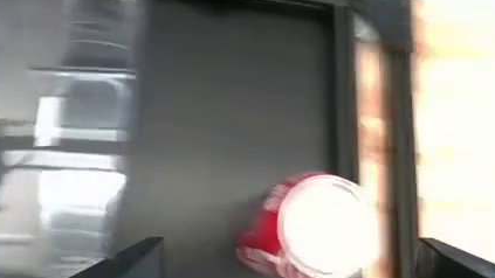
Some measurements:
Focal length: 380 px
How distant is the red can at (313, 231) from the gripper fingertips?
Something like 8.2 cm.
